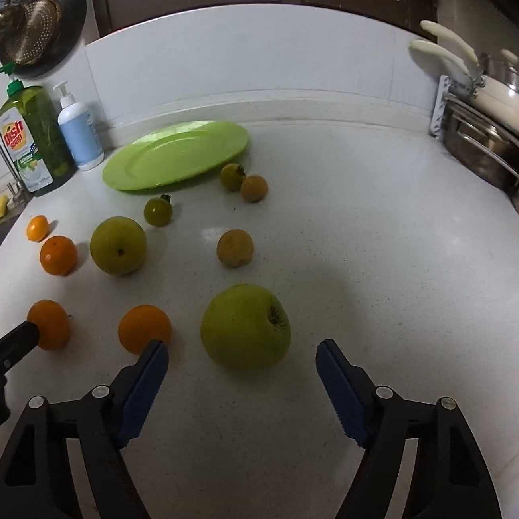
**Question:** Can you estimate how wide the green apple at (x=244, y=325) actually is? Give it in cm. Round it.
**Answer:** ~5 centimeters

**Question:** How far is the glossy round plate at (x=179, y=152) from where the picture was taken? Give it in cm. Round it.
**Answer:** ~33 centimeters

